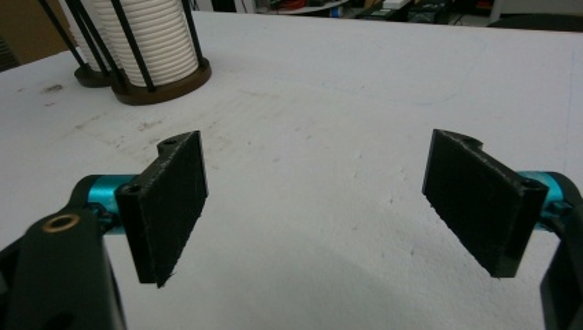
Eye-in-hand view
Who is nearer to the camera, point (278, 190) or the holder at (161, 83)?
point (278, 190)
What depth does the camera see point (55, 107) at?
32.4 cm
Looking at this photo, what's the depth of point (315, 252)?
14.5 cm
I want the one farther from the camera, point (275, 285) or point (539, 193).
point (275, 285)
